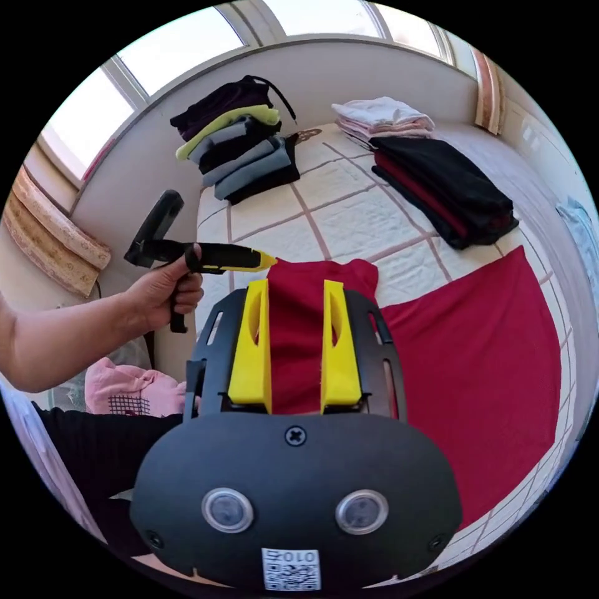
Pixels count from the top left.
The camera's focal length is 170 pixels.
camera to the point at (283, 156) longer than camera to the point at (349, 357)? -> Yes.
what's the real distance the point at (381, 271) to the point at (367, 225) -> 4.2 inches.
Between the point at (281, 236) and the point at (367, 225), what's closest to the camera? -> The point at (367, 225).
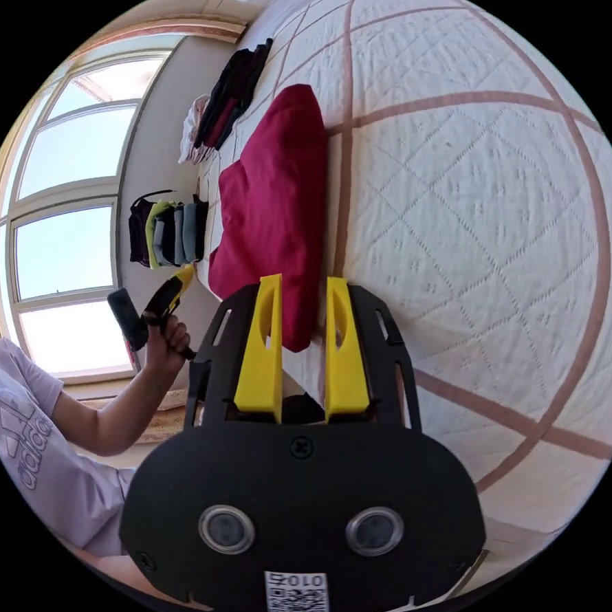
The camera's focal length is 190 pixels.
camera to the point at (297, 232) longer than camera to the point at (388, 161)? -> Yes.
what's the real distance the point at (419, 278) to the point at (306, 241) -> 3.5 inches.
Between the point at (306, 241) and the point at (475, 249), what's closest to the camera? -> The point at (475, 249).
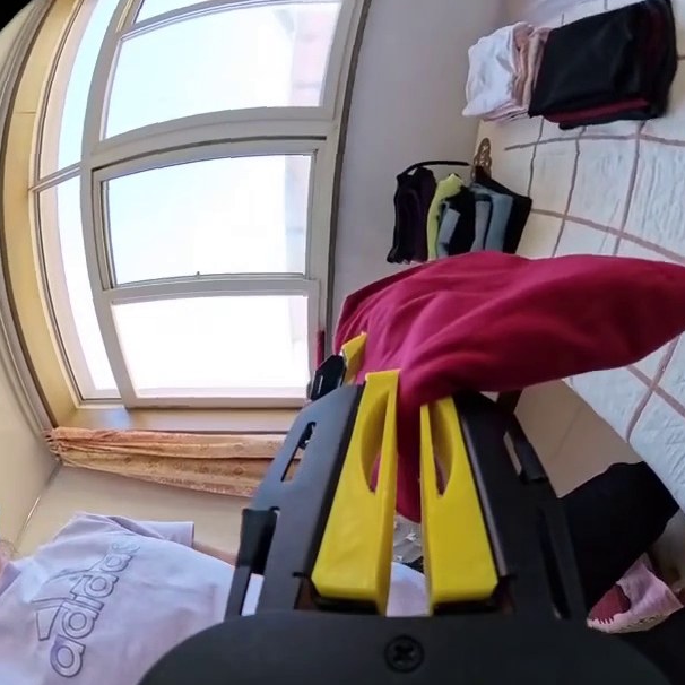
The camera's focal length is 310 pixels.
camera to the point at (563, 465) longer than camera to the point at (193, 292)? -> No.
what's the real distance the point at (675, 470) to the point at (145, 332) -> 83.3 inches.
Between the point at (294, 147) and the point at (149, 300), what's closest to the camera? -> The point at (294, 147).
